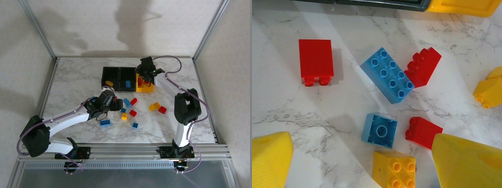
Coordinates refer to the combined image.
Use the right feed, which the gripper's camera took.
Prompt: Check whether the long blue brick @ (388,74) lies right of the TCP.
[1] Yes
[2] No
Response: 1

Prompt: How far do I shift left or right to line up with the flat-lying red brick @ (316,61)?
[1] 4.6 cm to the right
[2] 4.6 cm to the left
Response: 2

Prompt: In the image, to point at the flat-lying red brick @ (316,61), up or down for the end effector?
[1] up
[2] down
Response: 1

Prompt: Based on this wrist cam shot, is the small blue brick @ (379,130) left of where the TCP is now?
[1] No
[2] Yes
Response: 1

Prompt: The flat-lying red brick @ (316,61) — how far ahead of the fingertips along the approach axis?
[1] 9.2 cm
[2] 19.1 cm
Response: 1

